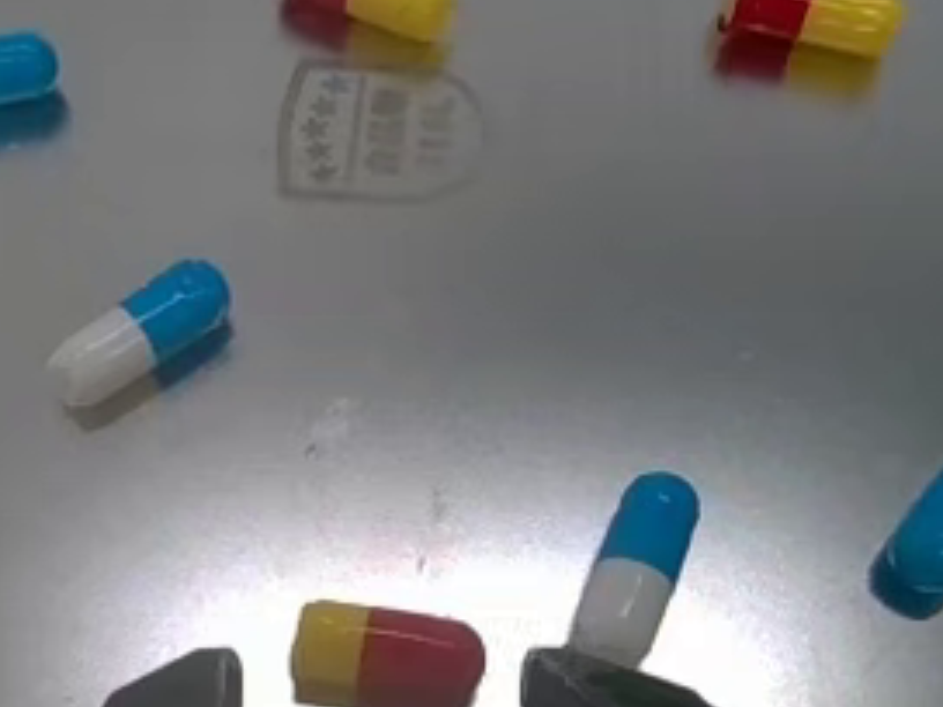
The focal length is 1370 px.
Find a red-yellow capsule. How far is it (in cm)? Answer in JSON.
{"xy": [386, 660], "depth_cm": 11.7}
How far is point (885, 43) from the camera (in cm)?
14.4
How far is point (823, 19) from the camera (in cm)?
14.3
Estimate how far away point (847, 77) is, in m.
0.145
